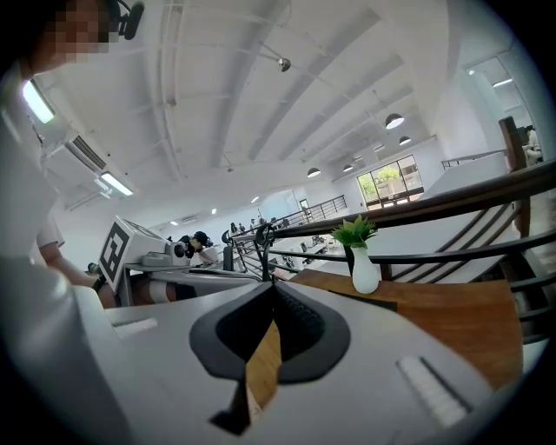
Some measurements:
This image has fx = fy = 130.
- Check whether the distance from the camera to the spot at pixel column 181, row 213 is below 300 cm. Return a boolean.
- false
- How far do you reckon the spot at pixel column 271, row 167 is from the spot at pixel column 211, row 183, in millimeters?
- 2637 mm
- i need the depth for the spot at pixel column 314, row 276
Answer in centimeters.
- 74.3 cm
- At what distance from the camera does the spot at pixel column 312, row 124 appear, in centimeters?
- 402.8 cm
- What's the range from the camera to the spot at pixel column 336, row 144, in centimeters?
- 533.0 cm
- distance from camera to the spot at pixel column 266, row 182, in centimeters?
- 564.7 cm
